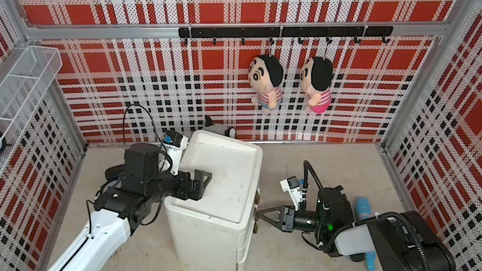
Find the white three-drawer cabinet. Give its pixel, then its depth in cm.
(215, 230), 73.3 cm
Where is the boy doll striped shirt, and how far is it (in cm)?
(266, 72), 92.7 cm
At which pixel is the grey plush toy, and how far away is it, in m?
(229, 130), 0.974 m
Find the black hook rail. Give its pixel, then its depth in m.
(243, 32), 0.905 m
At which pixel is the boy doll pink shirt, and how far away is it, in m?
(318, 73), 0.949 m
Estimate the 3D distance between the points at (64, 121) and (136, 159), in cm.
68.7
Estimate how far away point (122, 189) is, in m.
0.619
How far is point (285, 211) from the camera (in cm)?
86.1
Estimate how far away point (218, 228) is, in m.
0.733
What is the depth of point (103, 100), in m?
1.129
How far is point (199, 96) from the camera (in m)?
1.131
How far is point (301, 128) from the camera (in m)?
1.263
